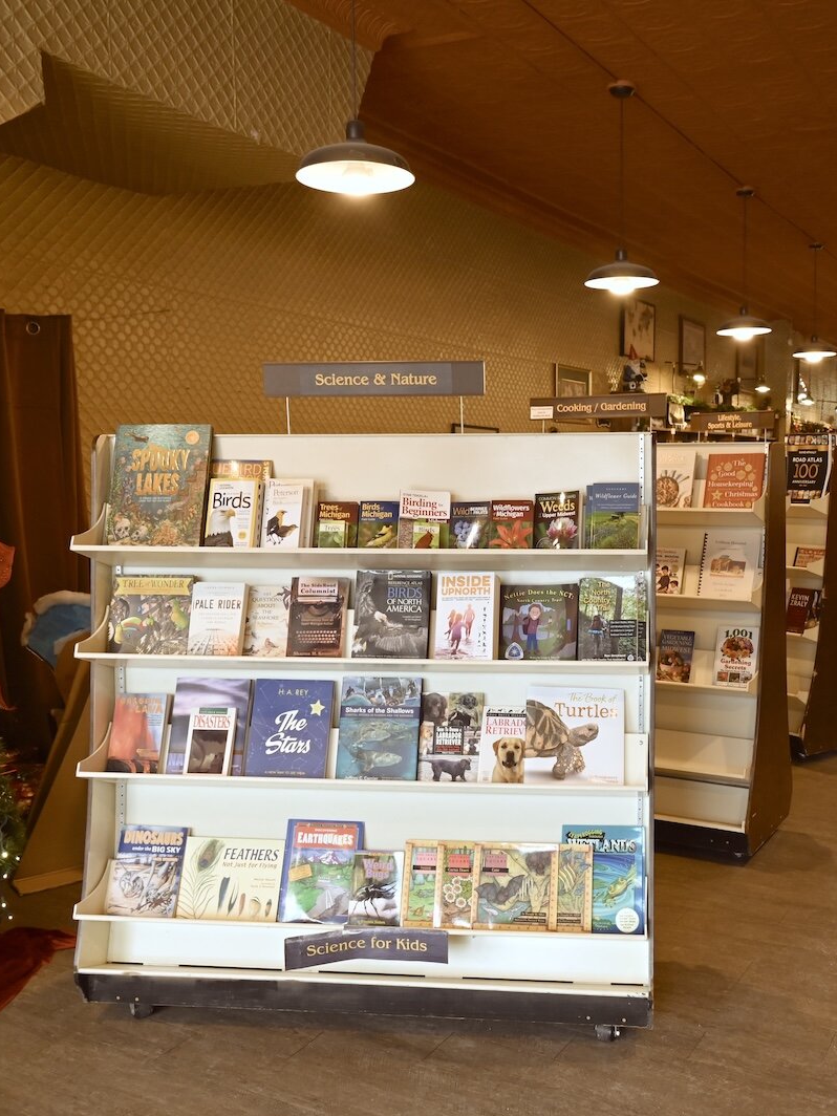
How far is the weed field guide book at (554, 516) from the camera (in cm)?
334.0
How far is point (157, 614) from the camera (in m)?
3.422
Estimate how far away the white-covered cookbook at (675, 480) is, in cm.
487.5
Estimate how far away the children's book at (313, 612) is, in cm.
337.1
